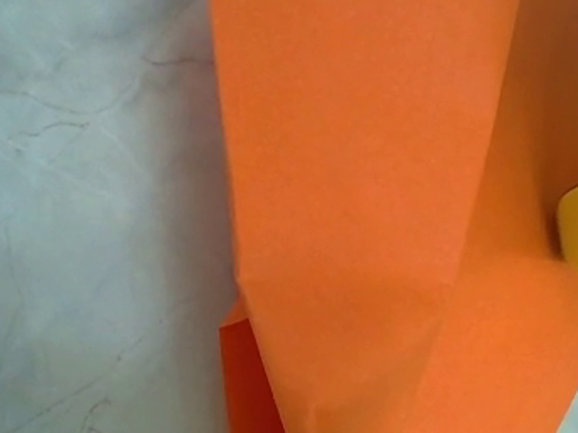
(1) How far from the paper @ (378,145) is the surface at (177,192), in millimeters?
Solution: 31 mm.
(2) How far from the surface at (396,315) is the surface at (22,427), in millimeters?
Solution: 55 mm.
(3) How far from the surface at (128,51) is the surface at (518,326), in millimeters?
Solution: 84 mm.
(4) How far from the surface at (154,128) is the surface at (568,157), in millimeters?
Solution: 89 mm.
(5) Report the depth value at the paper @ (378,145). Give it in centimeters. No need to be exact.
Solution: 10 cm.
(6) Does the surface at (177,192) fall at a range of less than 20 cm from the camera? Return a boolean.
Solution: True
